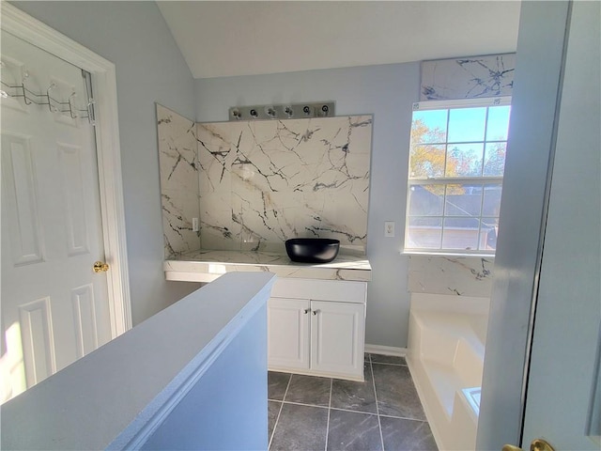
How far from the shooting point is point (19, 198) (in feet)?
3.30

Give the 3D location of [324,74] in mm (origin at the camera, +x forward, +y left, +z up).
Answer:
(2012, -197, 1241)

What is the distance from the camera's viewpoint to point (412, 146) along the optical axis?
79.9 inches

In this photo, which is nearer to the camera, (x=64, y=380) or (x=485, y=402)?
(x=64, y=380)

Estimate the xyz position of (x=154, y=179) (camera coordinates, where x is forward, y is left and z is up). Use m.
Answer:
(1.72, 1.03, 0.32)

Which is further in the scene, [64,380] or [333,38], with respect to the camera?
[333,38]

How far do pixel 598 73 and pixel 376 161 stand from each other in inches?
67.9

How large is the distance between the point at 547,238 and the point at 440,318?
1814mm

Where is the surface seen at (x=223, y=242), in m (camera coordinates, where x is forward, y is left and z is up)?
(2.30, 0.72, -0.16)

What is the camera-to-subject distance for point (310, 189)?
2135mm

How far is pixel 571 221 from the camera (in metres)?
0.37

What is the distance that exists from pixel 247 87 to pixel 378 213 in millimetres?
1571

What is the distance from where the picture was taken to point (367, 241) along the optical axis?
209cm

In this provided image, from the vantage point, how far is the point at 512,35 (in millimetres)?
1678

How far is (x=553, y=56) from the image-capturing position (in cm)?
43

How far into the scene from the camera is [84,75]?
50.4 inches

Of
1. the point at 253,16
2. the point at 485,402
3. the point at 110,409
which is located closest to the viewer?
the point at 110,409

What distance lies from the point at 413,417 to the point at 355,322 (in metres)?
0.63

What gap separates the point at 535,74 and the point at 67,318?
1.93 metres

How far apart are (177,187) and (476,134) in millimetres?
2417

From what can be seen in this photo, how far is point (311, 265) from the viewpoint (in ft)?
5.80

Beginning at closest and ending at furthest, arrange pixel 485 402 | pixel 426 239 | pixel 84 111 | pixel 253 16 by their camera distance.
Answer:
pixel 485 402, pixel 84 111, pixel 253 16, pixel 426 239

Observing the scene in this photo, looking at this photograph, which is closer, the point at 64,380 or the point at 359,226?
the point at 64,380
